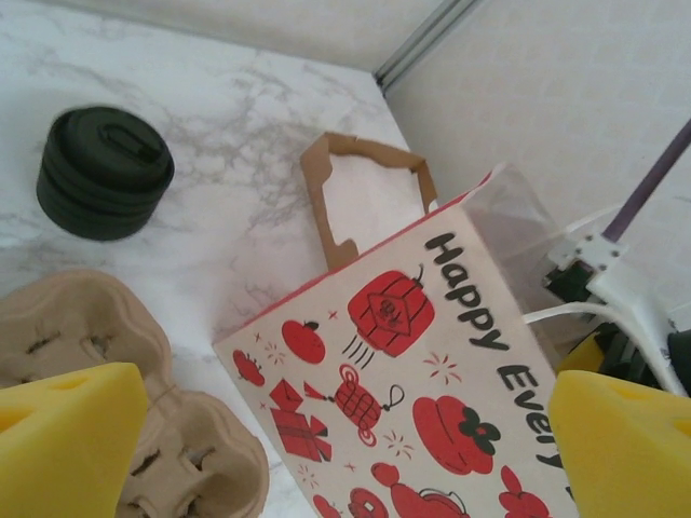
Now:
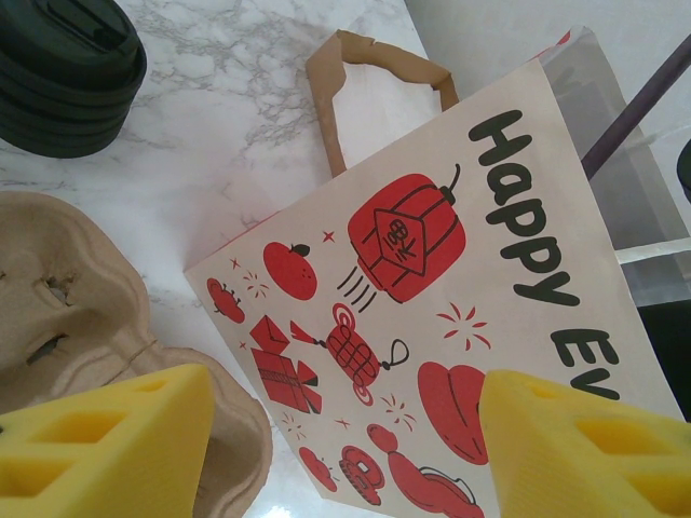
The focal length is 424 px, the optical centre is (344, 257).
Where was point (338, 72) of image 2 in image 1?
[326, 166]
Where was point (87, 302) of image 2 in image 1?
[122, 355]
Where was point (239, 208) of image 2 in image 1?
[243, 279]
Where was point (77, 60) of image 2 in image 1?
[126, 173]
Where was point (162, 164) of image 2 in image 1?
[182, 244]
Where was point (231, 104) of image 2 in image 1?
[238, 193]
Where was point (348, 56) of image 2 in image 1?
[334, 150]
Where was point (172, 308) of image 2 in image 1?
[186, 362]
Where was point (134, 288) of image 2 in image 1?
[160, 343]
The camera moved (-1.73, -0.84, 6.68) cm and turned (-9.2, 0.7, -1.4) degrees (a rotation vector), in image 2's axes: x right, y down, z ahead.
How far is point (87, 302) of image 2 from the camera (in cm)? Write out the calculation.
Match in image 1: (122, 355)
Lens distortion: small
Corrected for the turn = (122, 355) rotated by (9.2, -0.7, 1.4) degrees = (119, 280)
Shift in x = 119 - 87 = 32 px
Pixels from centre = 119 - 344 = -225 px
Depth = (focal length * move right - pixels from centre * move ahead) / shift = (424 * (-1.73) - (-225) * 6.68) / 32 = (-733.52 - (-1503)) / 32 = 769.48 / 32 = 24.0 cm
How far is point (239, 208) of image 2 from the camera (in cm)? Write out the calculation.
Match in image 1: (243, 279)
Lens distortion: small
Corrected for the turn = (243, 279) rotated by (9.2, -0.7, 1.4) degrees = (237, 208)
Shift in x = 237 - 239 = -2 px, too small to triangulate
Estimated depth ~ 35.7 cm
